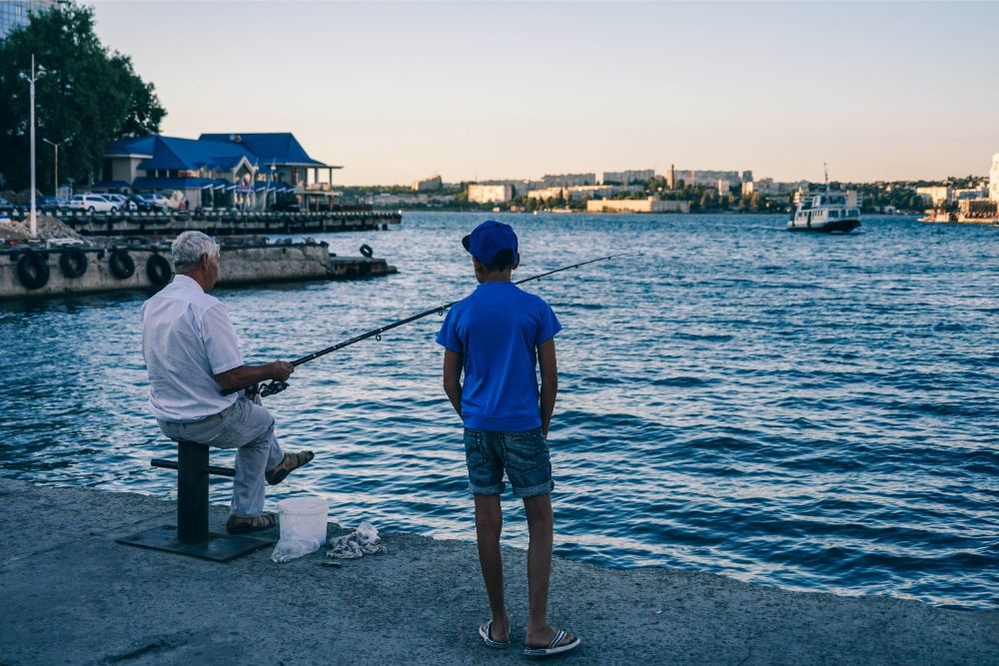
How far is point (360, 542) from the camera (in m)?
5.72
